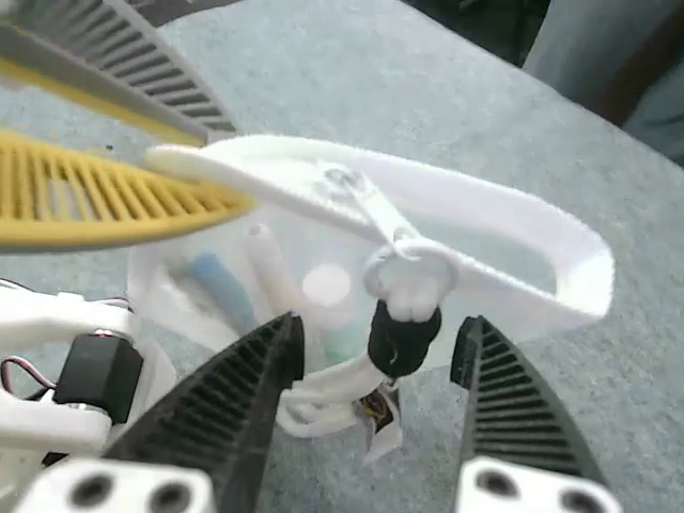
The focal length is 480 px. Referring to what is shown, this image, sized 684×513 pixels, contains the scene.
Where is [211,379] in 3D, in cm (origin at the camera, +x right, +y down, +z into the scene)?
(-2.6, 2.7, 10.1)

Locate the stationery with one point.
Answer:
[219, 290]

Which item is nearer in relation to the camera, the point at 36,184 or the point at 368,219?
the point at 36,184

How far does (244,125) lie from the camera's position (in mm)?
486

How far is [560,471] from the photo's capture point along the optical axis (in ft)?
0.259

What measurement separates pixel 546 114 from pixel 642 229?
153 mm

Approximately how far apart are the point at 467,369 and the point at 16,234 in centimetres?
9.9

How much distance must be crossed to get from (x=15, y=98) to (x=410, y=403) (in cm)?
50.3

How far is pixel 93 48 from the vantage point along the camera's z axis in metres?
0.111

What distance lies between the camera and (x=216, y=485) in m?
0.075

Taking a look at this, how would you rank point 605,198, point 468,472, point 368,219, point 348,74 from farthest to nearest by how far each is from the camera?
point 348,74
point 605,198
point 368,219
point 468,472

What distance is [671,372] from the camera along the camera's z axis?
330mm

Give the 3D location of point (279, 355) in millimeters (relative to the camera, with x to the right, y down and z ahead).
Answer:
(-14, 25, 116)

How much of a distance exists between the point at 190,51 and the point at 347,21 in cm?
19.2

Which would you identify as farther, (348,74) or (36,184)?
(348,74)

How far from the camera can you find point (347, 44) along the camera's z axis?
0.569m

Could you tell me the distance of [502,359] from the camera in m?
0.109

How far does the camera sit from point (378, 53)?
0.556 m
